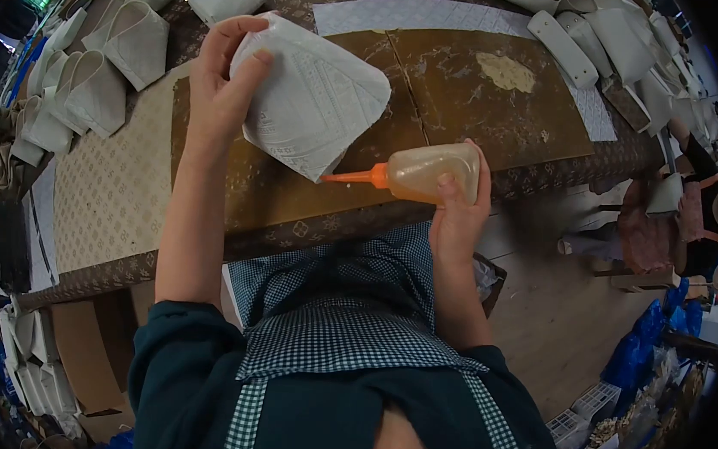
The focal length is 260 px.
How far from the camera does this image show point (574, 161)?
1.245ft

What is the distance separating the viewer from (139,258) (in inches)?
13.39

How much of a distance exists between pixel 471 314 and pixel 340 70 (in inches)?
12.90

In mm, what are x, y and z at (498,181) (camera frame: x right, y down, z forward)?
(223, -68, 374)

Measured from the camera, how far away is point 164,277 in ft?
0.754

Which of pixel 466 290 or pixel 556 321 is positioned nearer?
pixel 466 290

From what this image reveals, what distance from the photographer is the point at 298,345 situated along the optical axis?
0.801ft

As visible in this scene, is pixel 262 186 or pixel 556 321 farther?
pixel 556 321

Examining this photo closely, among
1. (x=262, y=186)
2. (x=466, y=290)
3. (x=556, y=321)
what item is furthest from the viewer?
(x=556, y=321)

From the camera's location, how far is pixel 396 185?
291 mm

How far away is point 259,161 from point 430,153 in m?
0.237

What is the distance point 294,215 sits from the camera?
1.162ft

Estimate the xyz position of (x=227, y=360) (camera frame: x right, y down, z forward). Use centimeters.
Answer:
(-12.3, 13.1, 20.4)

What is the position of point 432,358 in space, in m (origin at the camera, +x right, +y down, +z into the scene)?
(0.076, 0.134, 0.235)

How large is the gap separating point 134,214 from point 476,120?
611mm

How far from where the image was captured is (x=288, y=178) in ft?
1.160

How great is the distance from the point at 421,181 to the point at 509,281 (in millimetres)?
1120

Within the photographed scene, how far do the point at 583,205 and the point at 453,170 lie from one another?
139.0 centimetres

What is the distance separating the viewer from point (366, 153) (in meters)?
0.363

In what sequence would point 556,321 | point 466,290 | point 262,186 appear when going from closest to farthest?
1. point 466,290
2. point 262,186
3. point 556,321

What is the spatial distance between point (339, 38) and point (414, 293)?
50.2cm

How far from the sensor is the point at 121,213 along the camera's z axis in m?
0.343
